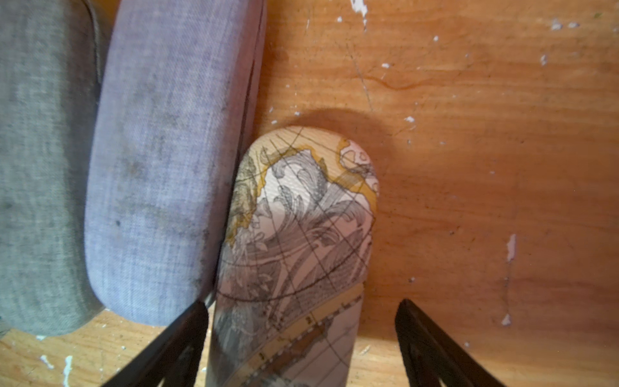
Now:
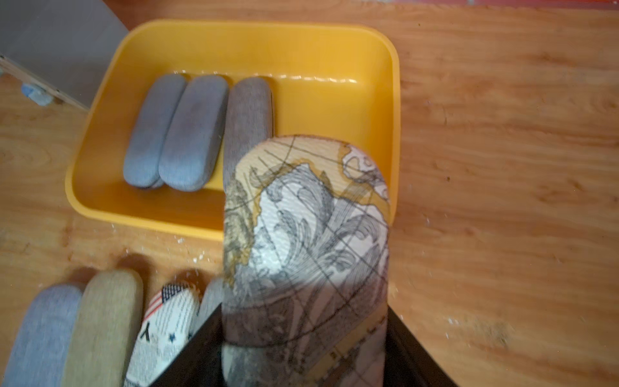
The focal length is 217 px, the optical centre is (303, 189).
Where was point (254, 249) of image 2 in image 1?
moved
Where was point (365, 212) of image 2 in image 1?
moved
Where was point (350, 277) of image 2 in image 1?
moved
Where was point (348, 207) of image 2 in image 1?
moved
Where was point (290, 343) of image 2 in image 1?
moved
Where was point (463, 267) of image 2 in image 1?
out of view
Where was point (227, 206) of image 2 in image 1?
moved
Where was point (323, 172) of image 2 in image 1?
moved
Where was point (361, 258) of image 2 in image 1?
moved
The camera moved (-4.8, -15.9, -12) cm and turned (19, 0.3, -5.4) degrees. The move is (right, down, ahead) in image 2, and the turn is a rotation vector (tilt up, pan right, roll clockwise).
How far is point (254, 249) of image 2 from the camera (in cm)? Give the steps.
Match in image 1: it moved, so can't triangulate
Depth ≈ 6.6 cm
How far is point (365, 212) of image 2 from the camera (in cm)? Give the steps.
Match in image 1: it moved, so can't triangulate
Depth ≈ 6.9 cm
